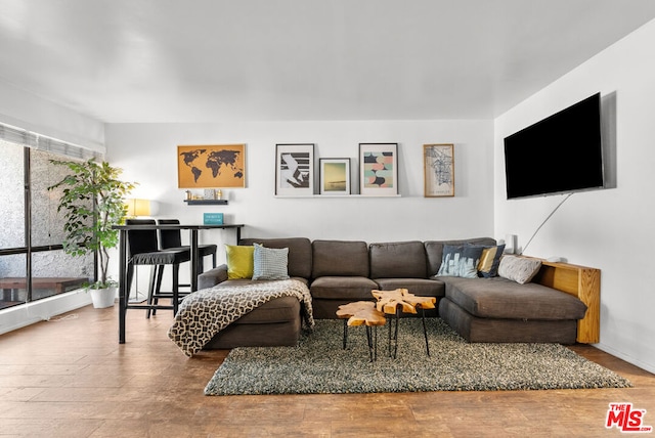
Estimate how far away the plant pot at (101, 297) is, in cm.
488.7
